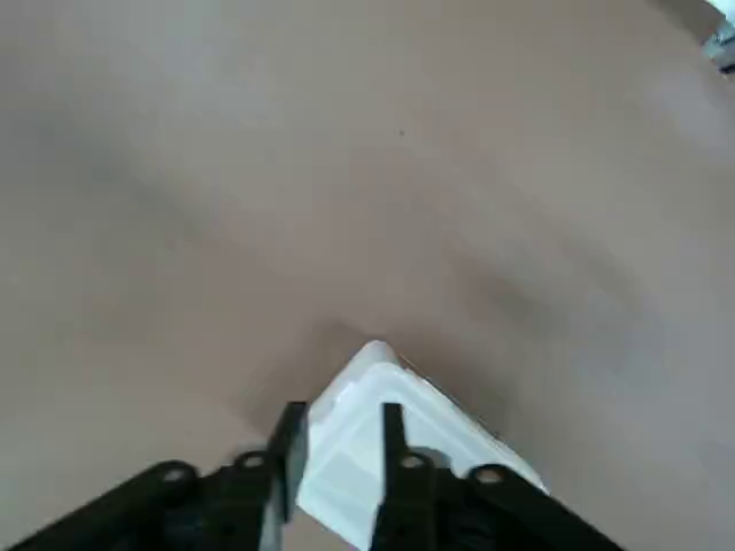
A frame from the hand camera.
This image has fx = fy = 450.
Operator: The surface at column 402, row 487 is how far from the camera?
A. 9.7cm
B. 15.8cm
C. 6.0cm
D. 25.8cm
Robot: A
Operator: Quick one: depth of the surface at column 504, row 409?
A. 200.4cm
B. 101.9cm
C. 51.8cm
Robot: C
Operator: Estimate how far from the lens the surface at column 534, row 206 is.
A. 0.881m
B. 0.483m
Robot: B
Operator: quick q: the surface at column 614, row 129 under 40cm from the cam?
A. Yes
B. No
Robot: B
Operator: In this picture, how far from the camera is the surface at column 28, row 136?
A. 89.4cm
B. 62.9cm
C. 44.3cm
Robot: C
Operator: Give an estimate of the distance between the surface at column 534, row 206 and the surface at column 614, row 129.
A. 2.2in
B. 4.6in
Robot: B
